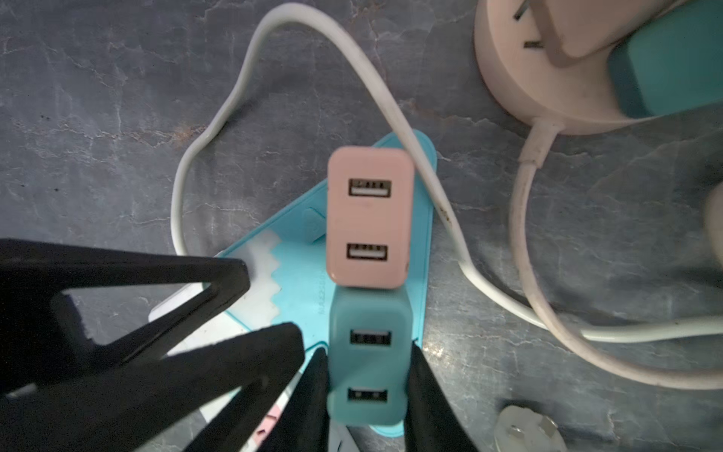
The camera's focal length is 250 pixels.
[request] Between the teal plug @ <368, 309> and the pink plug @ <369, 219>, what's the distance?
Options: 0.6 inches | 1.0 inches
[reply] 1.0 inches
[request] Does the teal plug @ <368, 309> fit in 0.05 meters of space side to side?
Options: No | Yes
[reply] Yes
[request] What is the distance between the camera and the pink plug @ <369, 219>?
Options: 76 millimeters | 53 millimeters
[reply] 76 millimeters
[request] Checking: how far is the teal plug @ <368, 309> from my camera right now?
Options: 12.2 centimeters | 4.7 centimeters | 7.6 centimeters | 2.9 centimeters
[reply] 7.6 centimeters
